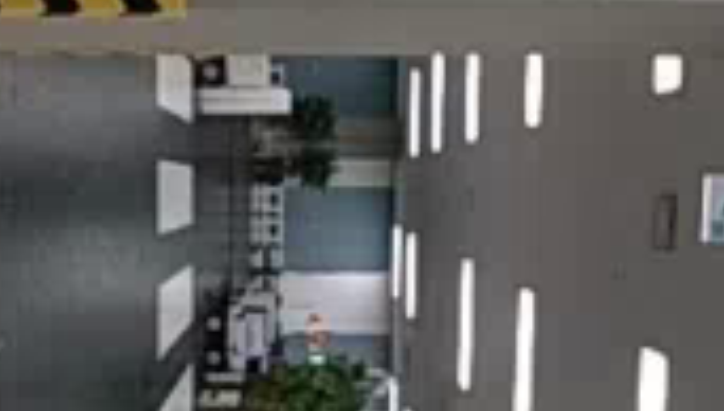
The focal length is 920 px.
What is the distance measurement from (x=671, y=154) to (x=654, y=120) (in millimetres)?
269

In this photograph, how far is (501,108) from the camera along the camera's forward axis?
7.70 metres

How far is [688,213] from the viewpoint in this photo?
156.23 inches

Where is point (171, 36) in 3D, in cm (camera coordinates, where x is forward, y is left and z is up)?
(250.3, 52.2, 45.9)

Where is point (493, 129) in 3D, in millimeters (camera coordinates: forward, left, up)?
(8061, -1105, 640)

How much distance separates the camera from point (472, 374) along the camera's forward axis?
341.92 inches

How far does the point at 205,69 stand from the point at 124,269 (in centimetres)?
412.3

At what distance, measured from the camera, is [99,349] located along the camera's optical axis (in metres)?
4.77

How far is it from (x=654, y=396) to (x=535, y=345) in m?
2.23

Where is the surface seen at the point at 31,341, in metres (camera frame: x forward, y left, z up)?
(3.602, 1.343, -0.550)

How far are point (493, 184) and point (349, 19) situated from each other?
581.5 centimetres

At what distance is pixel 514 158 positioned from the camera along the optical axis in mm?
7221

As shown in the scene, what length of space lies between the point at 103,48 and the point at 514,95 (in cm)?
494.1

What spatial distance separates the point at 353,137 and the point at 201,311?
11.831 feet

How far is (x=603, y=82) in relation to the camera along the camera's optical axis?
17.059ft

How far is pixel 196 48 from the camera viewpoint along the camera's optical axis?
273.8 cm

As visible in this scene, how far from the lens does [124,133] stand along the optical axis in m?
5.47

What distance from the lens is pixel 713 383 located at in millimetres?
3652
